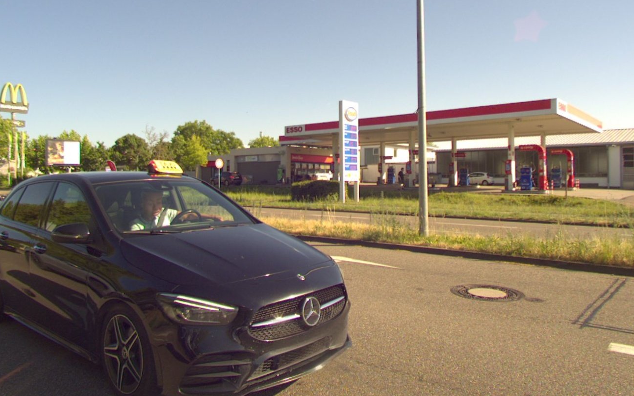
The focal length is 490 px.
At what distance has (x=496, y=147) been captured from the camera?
57.6m

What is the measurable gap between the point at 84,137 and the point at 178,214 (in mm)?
72739

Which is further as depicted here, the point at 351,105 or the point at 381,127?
the point at 381,127

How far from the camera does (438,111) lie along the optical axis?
36.1 meters

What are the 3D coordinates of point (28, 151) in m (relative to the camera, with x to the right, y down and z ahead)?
(-45.19, -7.09, 73.77)

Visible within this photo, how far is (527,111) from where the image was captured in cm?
3241

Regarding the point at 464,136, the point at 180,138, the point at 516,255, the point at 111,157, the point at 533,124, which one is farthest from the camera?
the point at 180,138

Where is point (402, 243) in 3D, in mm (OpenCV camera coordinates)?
(1662, 849, 9732)

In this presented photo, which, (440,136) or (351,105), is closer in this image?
(351,105)

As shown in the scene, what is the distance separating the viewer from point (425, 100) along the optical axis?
9897 millimetres

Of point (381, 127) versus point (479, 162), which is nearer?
point (381, 127)

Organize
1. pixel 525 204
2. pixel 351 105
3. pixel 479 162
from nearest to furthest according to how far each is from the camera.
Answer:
1. pixel 525 204
2. pixel 351 105
3. pixel 479 162

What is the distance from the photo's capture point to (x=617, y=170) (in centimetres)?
4985

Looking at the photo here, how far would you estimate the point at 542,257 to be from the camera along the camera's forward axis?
26.7 feet

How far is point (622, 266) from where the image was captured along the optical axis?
7396 mm

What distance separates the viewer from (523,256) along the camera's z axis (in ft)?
27.3

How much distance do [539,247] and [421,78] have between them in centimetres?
378

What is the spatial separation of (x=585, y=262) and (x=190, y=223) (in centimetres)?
604

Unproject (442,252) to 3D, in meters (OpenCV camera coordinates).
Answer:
(2.22, 0.93, 8.97)

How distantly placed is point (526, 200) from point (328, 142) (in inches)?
968

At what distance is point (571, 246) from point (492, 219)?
43.2ft

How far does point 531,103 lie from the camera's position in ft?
106

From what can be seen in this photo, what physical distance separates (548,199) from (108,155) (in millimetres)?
58716
